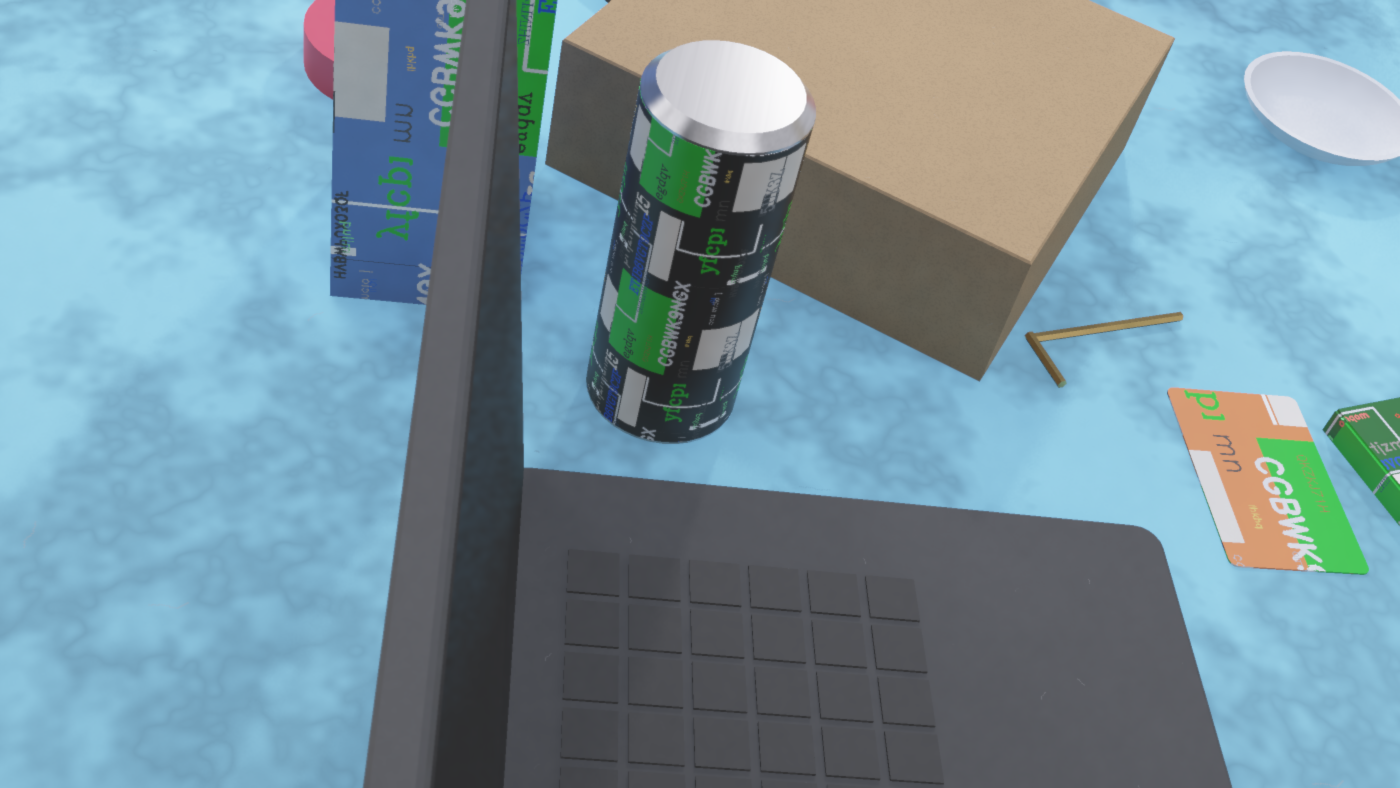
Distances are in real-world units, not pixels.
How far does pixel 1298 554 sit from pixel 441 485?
409mm

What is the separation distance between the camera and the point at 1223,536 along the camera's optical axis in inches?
22.27

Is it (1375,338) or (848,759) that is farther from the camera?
(1375,338)

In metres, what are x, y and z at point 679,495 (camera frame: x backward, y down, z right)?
(-0.519, 0.033, -0.007)

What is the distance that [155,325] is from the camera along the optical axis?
545mm

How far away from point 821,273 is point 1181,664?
0.641 ft

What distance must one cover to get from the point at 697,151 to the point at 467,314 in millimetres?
195

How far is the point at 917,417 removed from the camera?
0.58 m

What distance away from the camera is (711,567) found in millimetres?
500

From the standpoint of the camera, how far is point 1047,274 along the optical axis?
651mm

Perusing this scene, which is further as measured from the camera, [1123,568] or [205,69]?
[205,69]

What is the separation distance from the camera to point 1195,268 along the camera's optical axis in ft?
2.20

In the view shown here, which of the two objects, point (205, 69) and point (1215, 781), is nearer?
point (1215, 781)

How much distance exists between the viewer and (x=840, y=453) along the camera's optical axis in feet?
1.84

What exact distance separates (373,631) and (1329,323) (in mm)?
416

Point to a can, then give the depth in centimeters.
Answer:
(695, 236), 47.7 centimeters

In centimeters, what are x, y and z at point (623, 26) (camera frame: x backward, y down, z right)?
(-61.1, -14.1, -2.9)

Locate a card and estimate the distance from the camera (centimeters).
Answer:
(1265,483), 58.8 centimeters

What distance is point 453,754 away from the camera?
0.25 meters
